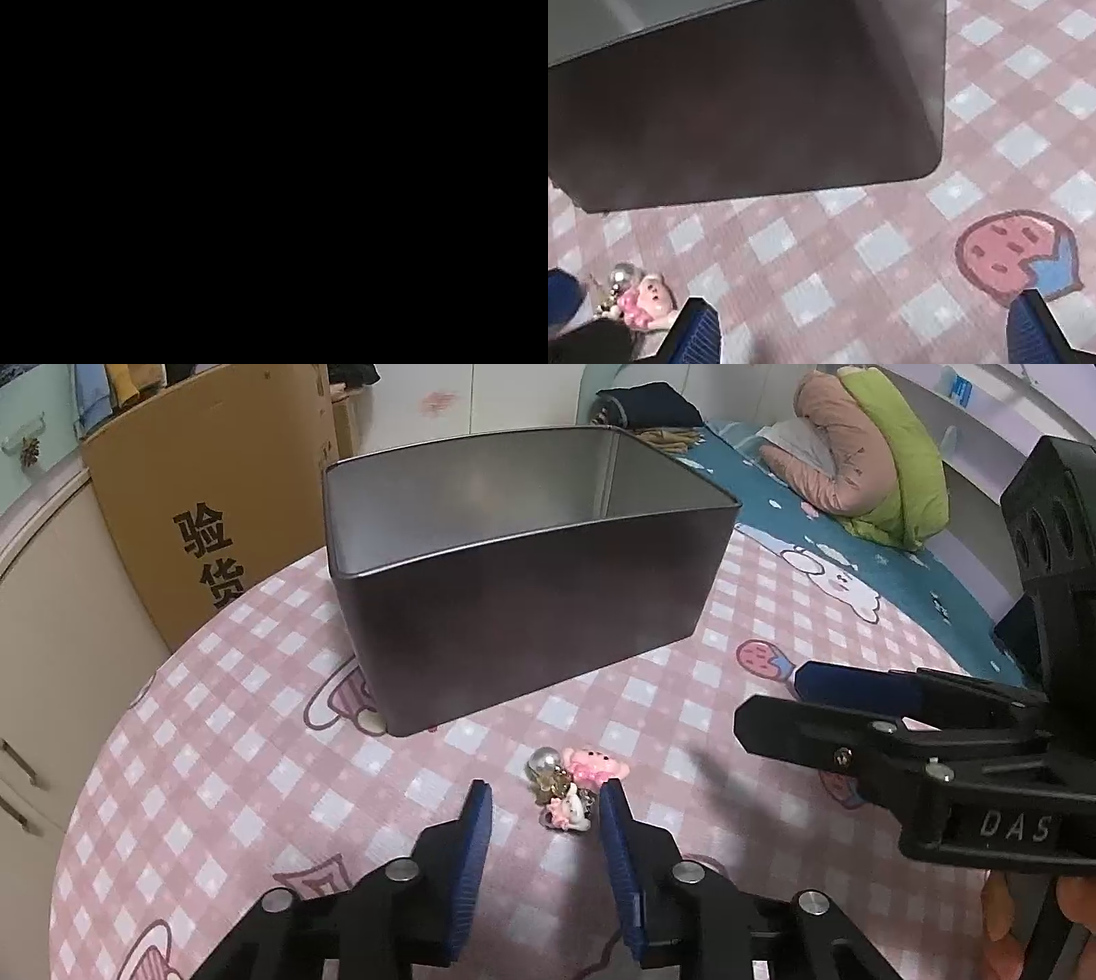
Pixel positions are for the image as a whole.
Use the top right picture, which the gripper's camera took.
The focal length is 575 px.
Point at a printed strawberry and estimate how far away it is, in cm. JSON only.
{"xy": [1018, 252], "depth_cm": 13.7}
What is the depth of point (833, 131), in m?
0.15
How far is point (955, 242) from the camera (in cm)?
14.5
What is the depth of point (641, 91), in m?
0.15
